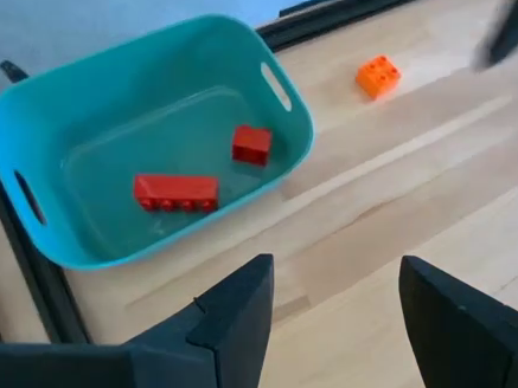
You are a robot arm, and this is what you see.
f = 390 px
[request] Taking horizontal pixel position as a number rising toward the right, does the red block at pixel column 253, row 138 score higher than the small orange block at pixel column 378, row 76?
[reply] no
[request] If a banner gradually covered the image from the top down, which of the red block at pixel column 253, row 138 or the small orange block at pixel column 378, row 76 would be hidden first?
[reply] the small orange block
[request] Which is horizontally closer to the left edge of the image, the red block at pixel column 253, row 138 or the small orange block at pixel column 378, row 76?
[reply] the red block
